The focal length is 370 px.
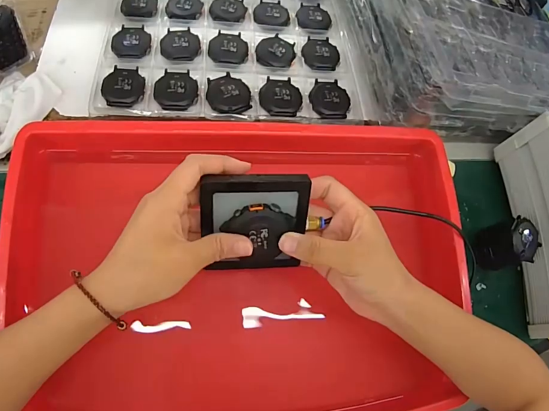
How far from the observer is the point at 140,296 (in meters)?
0.222

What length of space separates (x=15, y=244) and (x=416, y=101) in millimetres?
404

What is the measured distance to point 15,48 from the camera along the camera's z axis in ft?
1.112

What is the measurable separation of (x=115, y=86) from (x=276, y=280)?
0.261 meters

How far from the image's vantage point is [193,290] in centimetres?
34.2

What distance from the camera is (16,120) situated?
0.322m

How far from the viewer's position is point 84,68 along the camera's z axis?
37.0 cm

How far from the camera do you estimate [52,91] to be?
342 millimetres

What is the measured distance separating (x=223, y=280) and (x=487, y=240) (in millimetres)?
336

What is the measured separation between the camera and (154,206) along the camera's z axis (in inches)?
9.06

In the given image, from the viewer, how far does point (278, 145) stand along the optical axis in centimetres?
34.1

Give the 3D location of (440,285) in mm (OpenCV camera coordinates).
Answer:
(179, 88, 364)

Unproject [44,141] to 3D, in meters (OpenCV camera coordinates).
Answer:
(-0.209, -0.056, 0.287)

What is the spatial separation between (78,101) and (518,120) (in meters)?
0.538

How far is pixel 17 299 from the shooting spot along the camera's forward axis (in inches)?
10.36

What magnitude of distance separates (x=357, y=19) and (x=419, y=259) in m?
0.309

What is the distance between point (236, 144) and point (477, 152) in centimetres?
35.8

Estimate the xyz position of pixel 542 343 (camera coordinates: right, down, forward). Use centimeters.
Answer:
(41.1, 21.7, 42.4)
